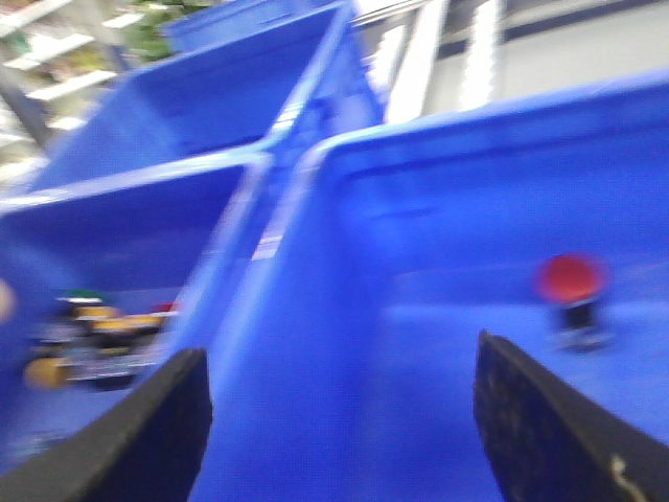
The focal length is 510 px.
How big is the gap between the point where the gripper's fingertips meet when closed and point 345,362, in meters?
0.261

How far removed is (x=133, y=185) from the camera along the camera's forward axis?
0.525 m

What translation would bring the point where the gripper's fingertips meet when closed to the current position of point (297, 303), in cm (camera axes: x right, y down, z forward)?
(-2.7, 0.9, 21.4)

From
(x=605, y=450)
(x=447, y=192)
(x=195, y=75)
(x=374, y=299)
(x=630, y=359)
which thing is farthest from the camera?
(x=195, y=75)

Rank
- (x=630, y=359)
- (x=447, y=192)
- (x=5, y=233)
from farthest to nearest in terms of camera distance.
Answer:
(x=5, y=233) → (x=447, y=192) → (x=630, y=359)

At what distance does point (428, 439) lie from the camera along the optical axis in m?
0.364

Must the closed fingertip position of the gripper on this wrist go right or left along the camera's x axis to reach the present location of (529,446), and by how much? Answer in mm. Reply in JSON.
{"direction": "right", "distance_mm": 33}

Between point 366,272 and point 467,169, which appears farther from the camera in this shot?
point 366,272

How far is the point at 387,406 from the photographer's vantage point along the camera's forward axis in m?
0.395

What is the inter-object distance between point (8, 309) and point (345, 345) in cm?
46.7

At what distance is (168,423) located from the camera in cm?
9.3

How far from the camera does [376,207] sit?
0.435 metres

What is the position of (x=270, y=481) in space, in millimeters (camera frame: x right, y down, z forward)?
(-38, 133, 285)

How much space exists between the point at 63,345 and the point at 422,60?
60.8 cm

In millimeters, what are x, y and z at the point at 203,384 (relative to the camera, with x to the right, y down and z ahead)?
(-29, 31, 112)

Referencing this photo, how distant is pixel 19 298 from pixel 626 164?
0.658 meters

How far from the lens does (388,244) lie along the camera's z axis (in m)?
0.458

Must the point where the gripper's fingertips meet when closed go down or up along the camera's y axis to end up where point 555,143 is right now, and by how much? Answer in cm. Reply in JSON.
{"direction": "up", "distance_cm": 9.7}

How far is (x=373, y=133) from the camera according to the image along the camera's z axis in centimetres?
38.5

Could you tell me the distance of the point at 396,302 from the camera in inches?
18.11

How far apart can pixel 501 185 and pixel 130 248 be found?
42.9 cm

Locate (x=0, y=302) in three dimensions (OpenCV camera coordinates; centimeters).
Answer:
(-39.9, 7.4, 61.0)

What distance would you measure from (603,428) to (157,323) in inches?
20.68

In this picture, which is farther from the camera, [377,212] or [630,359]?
[377,212]

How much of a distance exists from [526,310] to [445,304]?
0.066 metres

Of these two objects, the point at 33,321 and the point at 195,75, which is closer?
the point at 33,321

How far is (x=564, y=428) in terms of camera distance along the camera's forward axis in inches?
3.08
